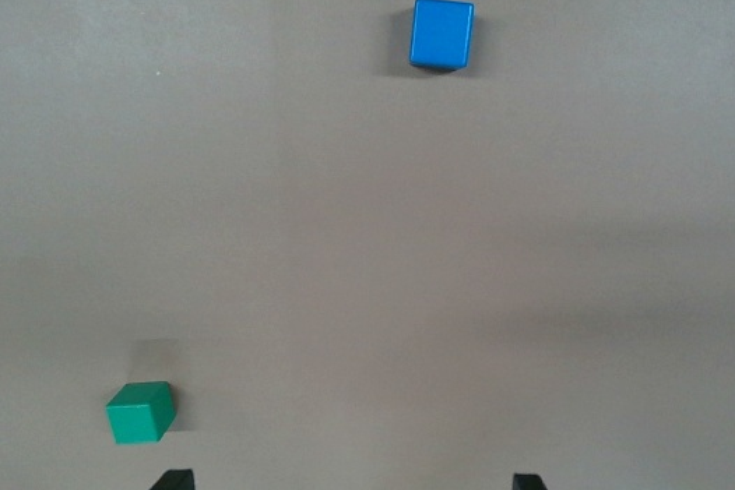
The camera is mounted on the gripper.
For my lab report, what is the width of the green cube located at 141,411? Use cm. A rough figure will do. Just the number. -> 7
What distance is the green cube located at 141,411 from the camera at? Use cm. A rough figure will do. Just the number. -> 57
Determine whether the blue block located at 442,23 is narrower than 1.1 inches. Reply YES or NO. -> NO
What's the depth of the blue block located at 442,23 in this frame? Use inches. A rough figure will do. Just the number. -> 18
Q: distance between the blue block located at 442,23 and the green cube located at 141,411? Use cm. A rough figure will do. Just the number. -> 48
